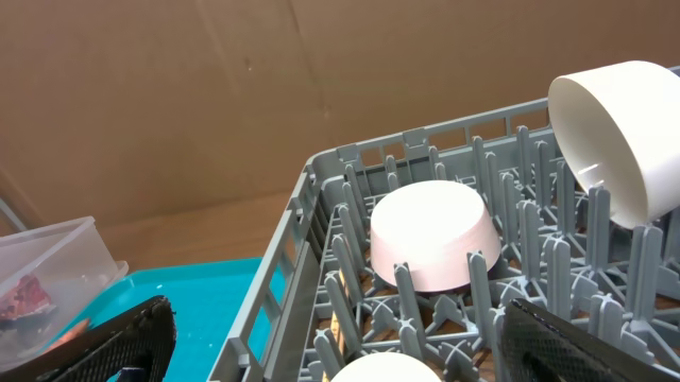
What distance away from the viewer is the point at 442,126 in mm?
458

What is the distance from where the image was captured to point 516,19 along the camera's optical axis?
0.49m

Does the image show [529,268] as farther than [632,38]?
No

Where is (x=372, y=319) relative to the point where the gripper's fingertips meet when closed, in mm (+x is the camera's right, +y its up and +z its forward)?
(34, -88, 229)

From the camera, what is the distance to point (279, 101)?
59.4 centimetres

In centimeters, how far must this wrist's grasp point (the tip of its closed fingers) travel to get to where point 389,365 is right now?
6.9

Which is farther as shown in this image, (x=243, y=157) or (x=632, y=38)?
(x=243, y=157)

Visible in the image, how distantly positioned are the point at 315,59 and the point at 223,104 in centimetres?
18.5

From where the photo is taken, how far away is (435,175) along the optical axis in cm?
47.1

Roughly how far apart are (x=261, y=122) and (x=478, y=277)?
477mm

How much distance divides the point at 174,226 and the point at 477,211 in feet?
1.94

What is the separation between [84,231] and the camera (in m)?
0.49

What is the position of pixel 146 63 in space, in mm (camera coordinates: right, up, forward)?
(-334, 222, 599)

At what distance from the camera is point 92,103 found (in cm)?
65.1

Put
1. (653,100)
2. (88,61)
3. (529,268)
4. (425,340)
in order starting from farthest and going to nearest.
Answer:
(88,61) → (529,268) → (425,340) → (653,100)

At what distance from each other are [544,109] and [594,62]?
149 millimetres

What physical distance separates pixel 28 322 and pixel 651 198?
0.61m

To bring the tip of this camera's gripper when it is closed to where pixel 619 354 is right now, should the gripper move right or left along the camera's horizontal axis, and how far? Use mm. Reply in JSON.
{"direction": "right", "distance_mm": 52}

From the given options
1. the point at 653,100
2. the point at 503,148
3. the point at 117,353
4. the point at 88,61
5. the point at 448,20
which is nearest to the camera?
the point at 117,353

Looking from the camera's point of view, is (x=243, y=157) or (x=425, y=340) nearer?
(x=425, y=340)

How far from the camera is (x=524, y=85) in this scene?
523mm

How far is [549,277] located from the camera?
9.35 inches

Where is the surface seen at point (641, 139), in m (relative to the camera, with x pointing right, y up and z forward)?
(0.174, 0.029, 0.195)

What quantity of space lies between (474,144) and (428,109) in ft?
0.55

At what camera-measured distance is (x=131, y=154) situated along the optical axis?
0.69 meters

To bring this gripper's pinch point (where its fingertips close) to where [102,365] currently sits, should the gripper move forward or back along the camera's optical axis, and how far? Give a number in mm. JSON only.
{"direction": "back", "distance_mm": 27}

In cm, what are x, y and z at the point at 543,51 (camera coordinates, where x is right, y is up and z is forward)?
(30.2, 20.3, 50.0)
